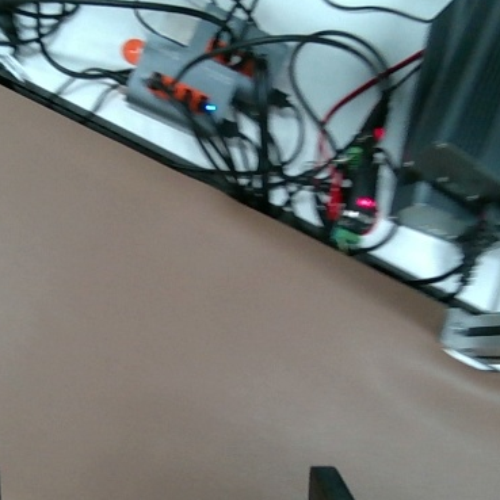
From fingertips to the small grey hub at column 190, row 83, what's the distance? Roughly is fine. That's about 42 cm.
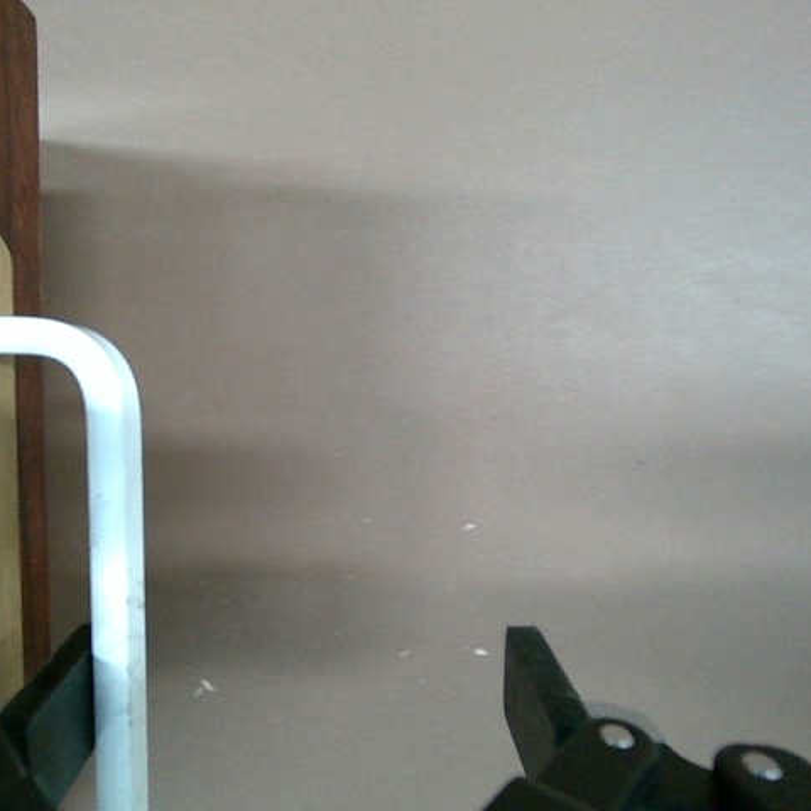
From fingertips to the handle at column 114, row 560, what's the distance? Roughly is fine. That's about 6 cm.
